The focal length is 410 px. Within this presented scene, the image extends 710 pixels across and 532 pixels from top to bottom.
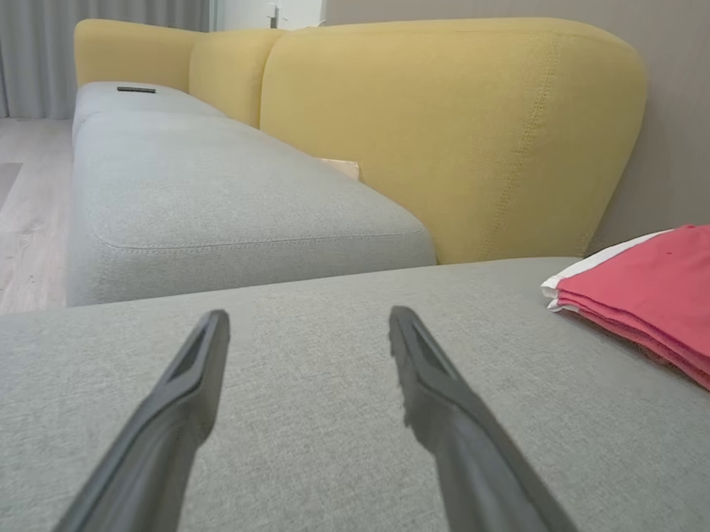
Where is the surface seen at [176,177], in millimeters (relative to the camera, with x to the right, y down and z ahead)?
(-287, -144, 643)

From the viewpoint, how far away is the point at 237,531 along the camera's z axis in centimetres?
15.1

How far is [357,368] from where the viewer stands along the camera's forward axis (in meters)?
0.256

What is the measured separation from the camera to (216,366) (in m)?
0.086

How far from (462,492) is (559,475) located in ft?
0.589

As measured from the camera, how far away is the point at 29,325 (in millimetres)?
252

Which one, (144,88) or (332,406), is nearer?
(332,406)

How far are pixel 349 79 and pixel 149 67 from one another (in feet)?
6.373

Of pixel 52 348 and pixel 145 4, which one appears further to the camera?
pixel 145 4

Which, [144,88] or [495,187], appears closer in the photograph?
[495,187]

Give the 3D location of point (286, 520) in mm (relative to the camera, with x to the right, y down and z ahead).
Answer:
(-27, 103, 159)

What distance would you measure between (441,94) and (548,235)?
12.39 inches

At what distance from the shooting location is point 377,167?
0.934 metres

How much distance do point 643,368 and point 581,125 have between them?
47.6 cm

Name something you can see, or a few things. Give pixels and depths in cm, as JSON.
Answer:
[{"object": "yellow backrest", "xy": [443, 123], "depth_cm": 76.8}]

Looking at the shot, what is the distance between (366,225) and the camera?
2.164 feet

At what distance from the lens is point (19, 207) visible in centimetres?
132.2

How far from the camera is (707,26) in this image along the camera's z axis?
70.4 cm
